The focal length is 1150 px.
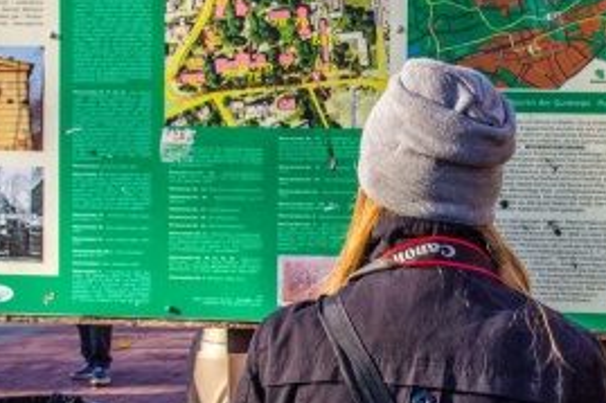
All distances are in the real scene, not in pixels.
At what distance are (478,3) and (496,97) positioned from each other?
1436mm

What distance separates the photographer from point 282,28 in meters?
3.56

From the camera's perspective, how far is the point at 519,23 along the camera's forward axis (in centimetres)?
341

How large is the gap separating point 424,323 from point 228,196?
180 cm

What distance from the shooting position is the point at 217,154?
3.59m

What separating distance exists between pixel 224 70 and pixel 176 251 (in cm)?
57

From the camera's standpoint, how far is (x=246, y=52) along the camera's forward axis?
141 inches

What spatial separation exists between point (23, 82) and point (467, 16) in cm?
139

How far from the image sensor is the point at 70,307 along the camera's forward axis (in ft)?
12.1

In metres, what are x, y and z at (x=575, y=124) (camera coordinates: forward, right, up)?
(3.38, 0.81, 0.23)

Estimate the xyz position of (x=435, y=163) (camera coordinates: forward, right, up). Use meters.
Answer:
(1.94, 0.23, 0.07)

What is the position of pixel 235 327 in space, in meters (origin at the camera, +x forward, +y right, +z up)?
(3.62, -0.21, -0.39)

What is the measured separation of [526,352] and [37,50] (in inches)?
90.9

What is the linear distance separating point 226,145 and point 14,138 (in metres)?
0.68

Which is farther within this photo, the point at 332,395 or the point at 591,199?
the point at 591,199

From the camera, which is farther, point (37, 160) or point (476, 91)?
point (37, 160)

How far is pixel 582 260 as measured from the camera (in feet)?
11.1

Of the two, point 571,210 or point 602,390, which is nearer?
point 602,390

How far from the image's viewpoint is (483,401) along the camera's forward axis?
180cm

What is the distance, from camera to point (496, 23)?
3414 mm

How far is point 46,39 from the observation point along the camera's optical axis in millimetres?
3663
